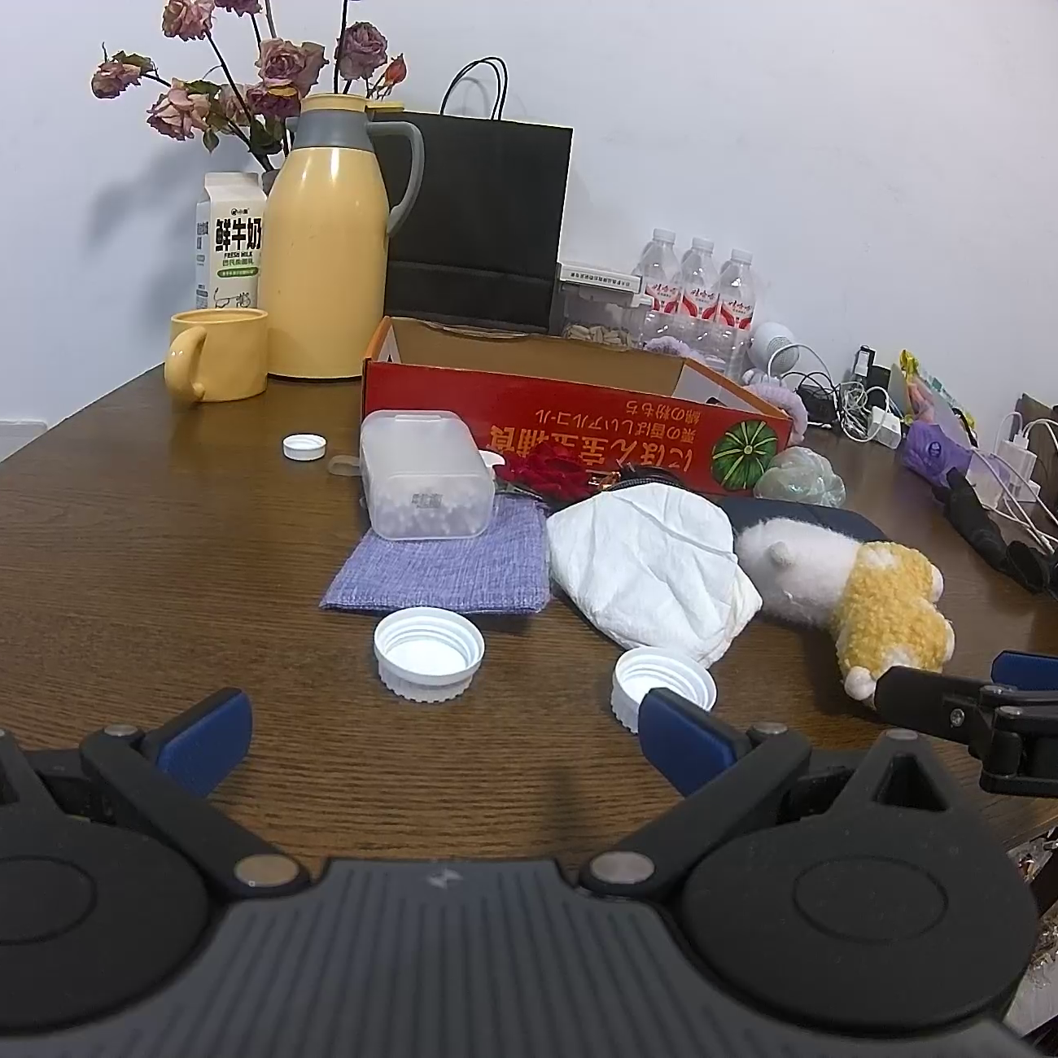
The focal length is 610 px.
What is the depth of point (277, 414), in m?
0.502
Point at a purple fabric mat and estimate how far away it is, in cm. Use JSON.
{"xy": [439, 562], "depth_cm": 29.7}
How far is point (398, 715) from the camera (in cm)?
21.3
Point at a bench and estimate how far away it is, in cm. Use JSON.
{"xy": [85, 587], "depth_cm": 25.7}
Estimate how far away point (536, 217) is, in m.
0.665
